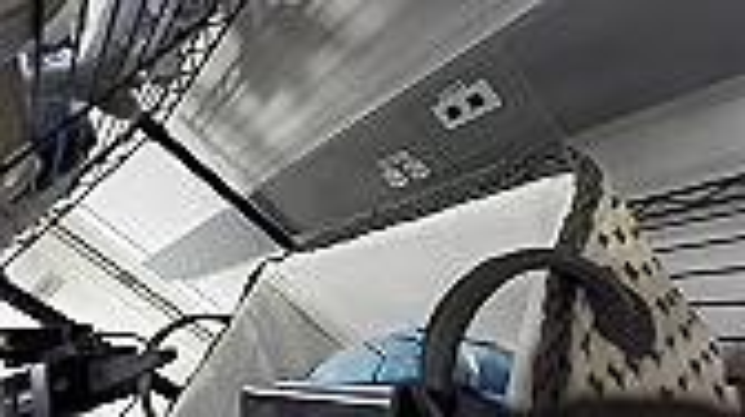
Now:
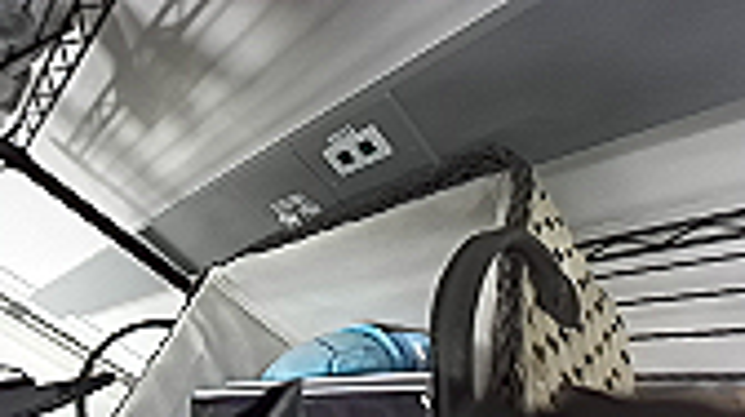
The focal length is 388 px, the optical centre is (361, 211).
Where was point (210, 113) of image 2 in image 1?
[323, 81]
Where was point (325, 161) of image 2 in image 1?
[434, 117]
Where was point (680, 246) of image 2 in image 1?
out of view
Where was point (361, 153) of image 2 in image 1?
[469, 106]
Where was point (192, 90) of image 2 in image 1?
[309, 61]
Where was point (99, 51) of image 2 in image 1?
[234, 31]
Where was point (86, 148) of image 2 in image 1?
[208, 122]
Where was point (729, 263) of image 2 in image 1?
out of view
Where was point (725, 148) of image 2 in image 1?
out of view
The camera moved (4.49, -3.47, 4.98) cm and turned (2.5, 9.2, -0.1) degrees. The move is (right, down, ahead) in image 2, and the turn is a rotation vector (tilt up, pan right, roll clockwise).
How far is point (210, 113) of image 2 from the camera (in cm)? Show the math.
Same point in image 1: (323, 81)
Lens distortion: small
Corrected for the turn = (323, 81) rotated by (-2.5, -9.2, 0.1) degrees = (260, 96)
Shift in x = 260 - 210 = 50 px
Pixels from centre = 260 - 361 = -101 px
Depth = (focal length * move right - pixels from centre * move ahead) / shift = (388 * 4.49 - (-101) * 4.98) / 50 = (1742.12 - (-502.98)) / 50 = 2245.1 / 50 = 44.9 cm
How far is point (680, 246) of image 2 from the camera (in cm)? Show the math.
Same point in image 1: out of view, so can't triangulate
Depth by eye ~ 34.8 cm
